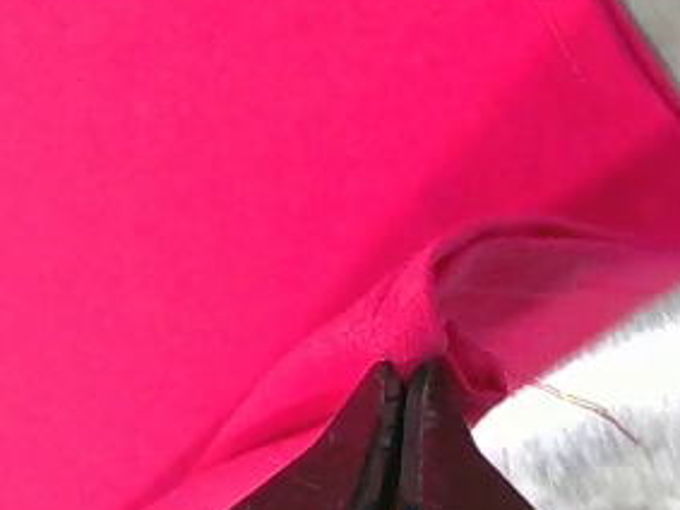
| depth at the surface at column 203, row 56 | 246 millimeters. |
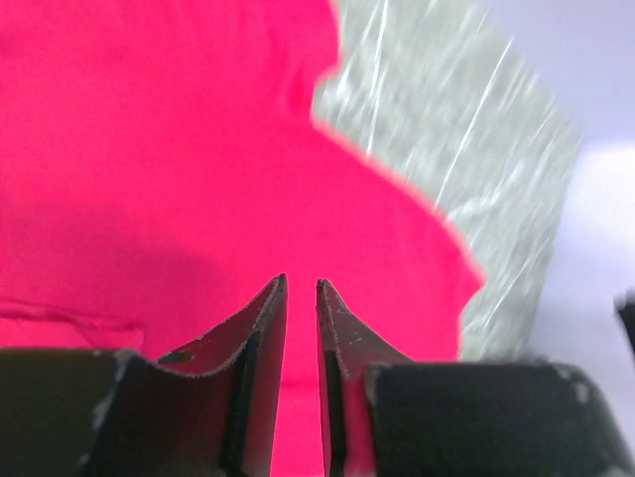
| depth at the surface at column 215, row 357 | 74 millimeters. |
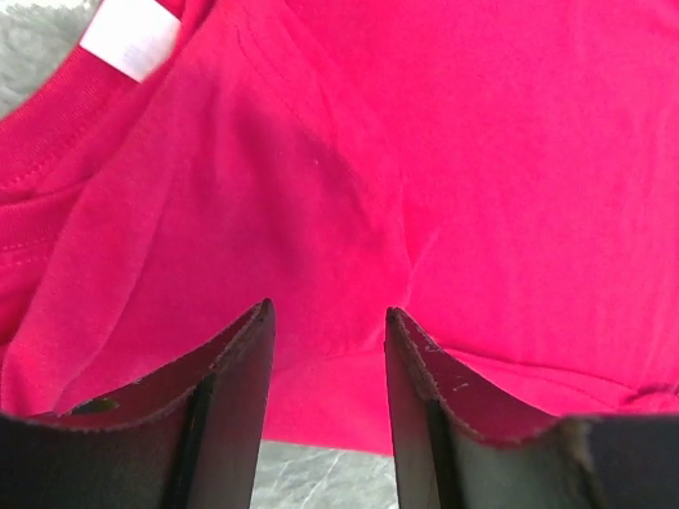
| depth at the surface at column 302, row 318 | 242 millimeters. |
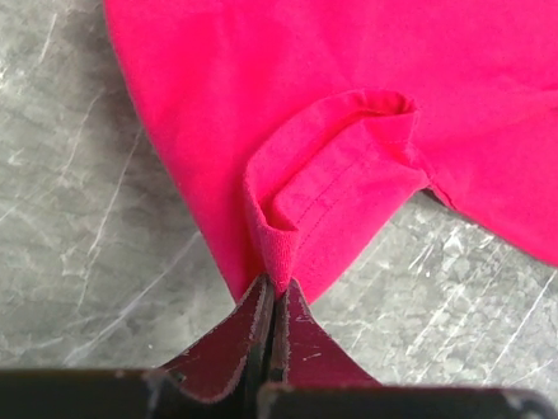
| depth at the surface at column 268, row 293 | 127 millimeters. |
